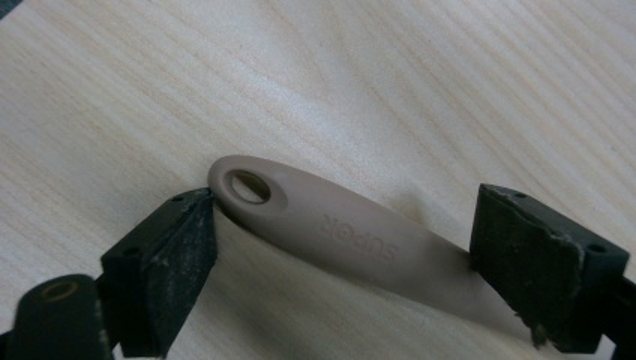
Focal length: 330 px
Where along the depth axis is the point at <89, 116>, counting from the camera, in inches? Roughly 4.2 in.
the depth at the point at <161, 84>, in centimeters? Roughly 11.0 cm.
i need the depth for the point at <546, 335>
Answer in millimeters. Roughly 71 mm.
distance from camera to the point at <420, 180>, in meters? Roughly 0.122 m.
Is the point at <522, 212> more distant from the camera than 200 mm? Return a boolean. False
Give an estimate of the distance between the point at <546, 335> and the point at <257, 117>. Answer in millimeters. Roughly 101 mm.
